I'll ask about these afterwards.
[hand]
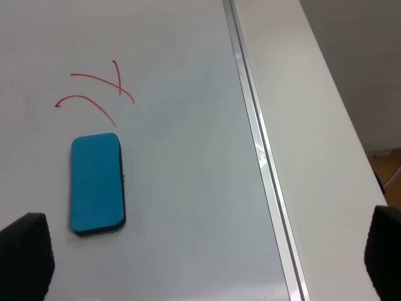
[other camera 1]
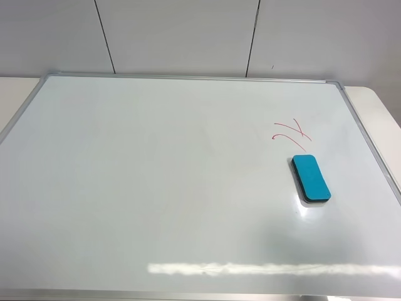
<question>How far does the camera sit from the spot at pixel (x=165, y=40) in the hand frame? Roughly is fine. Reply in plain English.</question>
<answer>About 0.59 m.</answer>
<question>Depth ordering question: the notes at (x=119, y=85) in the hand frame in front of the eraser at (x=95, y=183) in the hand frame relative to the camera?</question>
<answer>no</answer>
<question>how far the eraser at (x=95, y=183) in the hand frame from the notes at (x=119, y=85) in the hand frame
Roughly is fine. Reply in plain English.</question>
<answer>Best guess: 0.17 m.</answer>
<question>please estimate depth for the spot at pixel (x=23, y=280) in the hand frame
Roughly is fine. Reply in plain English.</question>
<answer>Around 0.10 m.</answer>
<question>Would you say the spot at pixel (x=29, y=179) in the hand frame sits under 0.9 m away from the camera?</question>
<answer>yes</answer>
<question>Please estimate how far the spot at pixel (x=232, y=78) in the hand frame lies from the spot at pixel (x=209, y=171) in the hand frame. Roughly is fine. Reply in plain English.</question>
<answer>approx 0.16 m</answer>
